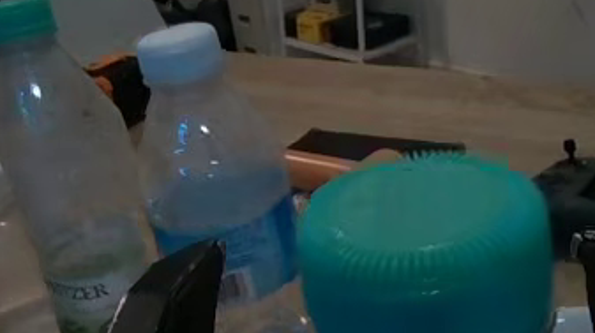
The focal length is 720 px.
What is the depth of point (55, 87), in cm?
29.0
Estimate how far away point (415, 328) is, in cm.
8.9
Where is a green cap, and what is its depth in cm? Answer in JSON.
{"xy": [428, 265], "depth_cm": 8.7}
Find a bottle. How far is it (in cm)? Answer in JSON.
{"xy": [216, 177], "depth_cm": 25.6}
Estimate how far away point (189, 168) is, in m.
0.26
